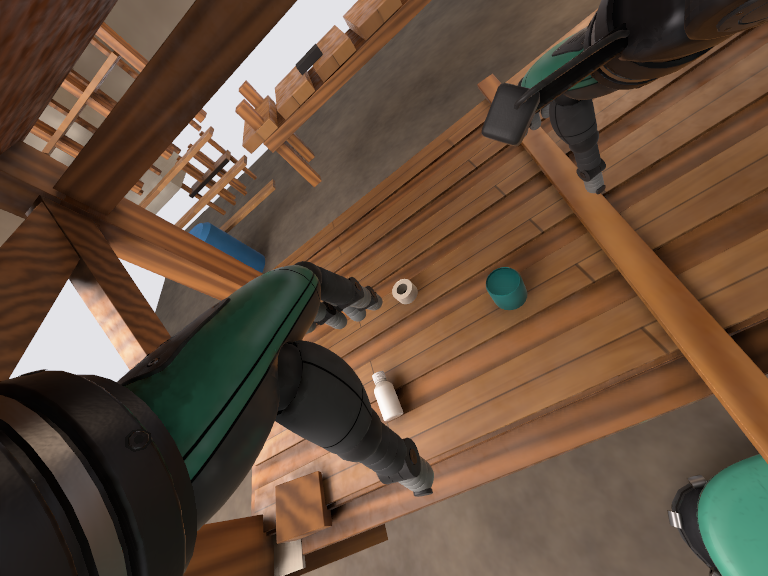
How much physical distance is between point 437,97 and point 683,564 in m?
2.96

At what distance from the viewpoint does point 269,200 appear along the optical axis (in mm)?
3518

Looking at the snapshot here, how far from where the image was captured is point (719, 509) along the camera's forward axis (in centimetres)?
64.2

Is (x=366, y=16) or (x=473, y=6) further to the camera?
(x=473, y=6)

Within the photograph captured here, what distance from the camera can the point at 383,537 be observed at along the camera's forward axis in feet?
2.85

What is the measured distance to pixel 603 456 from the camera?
964 millimetres

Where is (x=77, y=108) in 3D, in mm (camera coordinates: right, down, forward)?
(-2018, -1182, 1882)

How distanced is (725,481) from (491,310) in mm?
711

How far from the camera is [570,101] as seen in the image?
227 mm

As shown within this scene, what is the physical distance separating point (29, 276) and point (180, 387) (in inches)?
30.54

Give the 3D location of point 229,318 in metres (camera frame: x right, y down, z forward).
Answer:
(-0.049, 0.010, 0.091)

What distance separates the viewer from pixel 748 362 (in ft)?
1.10

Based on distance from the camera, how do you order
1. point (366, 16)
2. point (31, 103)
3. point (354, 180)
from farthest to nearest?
point (354, 180), point (366, 16), point (31, 103)

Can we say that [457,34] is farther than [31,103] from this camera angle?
Yes

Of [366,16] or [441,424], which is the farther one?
[366,16]

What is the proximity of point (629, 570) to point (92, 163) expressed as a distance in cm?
175.3

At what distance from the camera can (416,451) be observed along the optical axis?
0.467 ft

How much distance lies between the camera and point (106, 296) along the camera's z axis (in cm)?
62.4

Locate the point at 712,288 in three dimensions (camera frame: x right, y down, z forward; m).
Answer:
(0.448, 0.001, 0.390)

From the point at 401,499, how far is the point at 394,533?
3.124 feet

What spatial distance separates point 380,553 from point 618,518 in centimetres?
89.9

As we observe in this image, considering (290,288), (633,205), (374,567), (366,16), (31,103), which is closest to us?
(290,288)

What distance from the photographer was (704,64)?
0.54m
